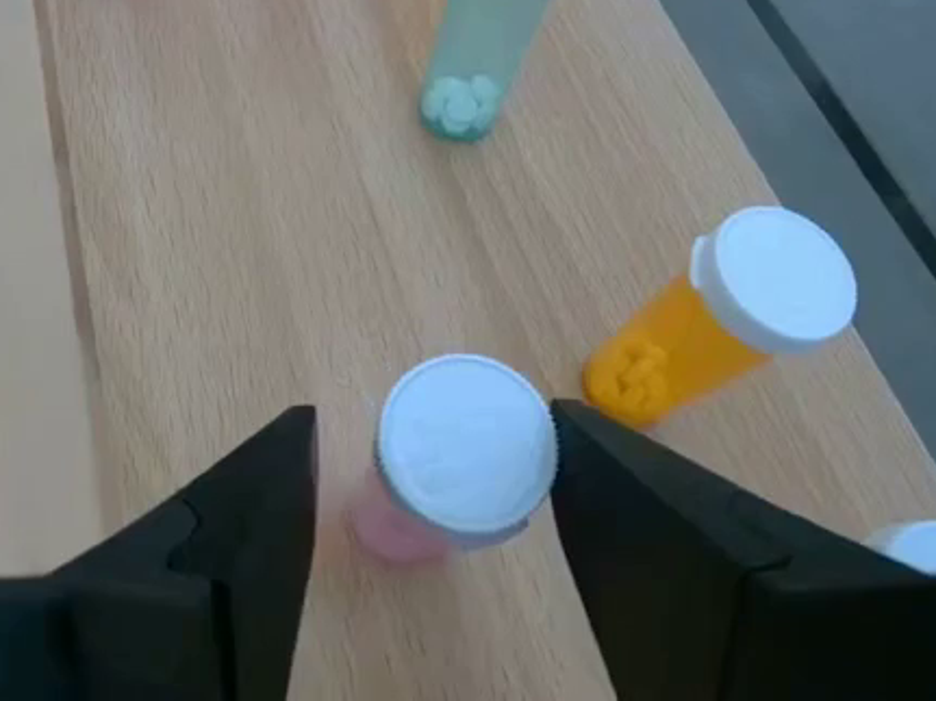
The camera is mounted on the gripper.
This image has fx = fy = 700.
Sweeping your eyes across the image from left to right, which do you reach first, the orange bottle @ x=713, y=333 or the green bottle @ x=487, y=40?
a. the green bottle
b. the orange bottle
a
If this photo were mirrored horizontally, on which side of the gripper would the orange bottle @ x=713, y=333 appear, right or left?
a. right
b. left
b
